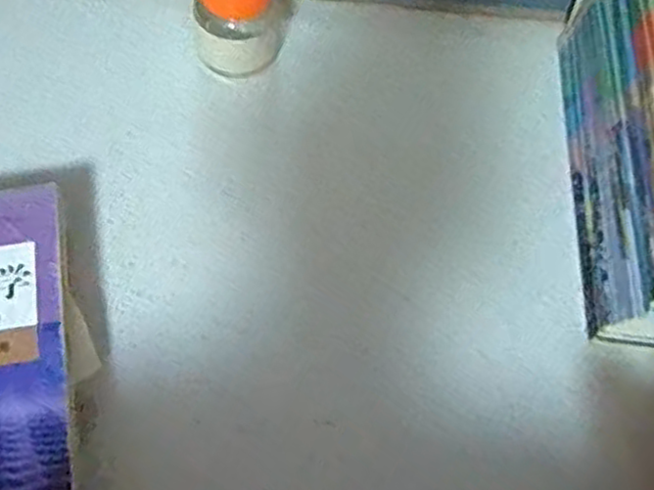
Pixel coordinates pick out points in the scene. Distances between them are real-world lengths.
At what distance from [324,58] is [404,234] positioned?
185mm

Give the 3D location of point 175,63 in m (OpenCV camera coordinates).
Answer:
(-0.145, -0.172, 0.662)

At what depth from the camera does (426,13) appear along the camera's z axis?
2.365ft

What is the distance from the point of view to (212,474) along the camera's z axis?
1.695 ft

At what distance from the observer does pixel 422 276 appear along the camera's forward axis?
0.60 metres

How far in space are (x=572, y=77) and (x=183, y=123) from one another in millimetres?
349

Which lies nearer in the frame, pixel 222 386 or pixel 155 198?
pixel 222 386

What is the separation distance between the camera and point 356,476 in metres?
0.53

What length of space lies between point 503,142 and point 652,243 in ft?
0.55

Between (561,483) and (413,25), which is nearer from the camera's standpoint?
(561,483)

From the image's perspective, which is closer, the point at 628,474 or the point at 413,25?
the point at 628,474

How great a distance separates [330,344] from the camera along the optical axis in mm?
565

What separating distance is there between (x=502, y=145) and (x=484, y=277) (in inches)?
4.90

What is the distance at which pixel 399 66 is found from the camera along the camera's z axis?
670 millimetres

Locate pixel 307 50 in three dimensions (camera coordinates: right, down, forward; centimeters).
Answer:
(-2.1, -18.3, 67.2)

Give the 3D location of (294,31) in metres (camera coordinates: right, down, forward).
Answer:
(-0.034, -0.203, 0.679)

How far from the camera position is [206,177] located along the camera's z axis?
2.019ft

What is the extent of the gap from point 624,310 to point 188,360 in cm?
31.4

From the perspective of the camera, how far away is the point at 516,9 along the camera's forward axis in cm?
72.3

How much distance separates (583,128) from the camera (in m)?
0.65

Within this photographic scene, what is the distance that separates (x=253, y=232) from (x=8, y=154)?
233 mm

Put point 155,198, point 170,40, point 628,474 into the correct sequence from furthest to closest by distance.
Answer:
1. point 170,40
2. point 155,198
3. point 628,474

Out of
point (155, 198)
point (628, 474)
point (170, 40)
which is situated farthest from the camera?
point (170, 40)
